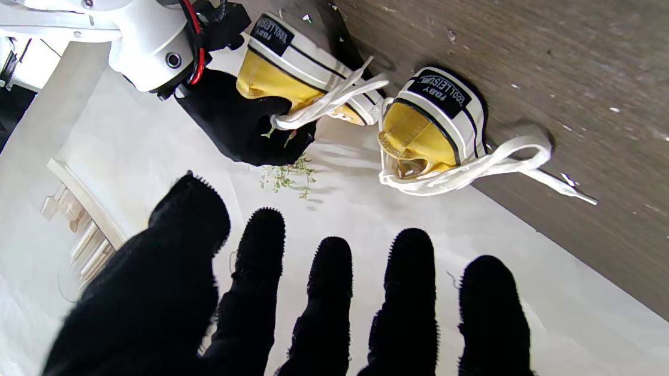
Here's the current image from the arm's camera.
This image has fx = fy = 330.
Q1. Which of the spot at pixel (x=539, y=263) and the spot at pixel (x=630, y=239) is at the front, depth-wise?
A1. The spot at pixel (x=630, y=239).

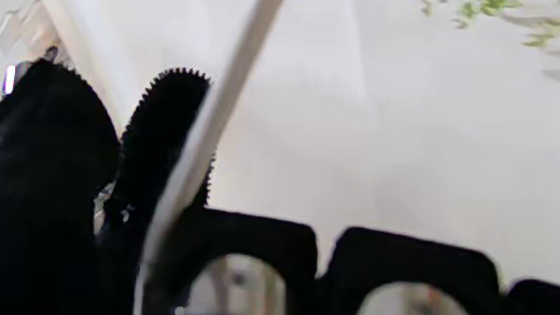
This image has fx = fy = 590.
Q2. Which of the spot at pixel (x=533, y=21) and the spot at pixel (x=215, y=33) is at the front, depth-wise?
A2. The spot at pixel (x=533, y=21).

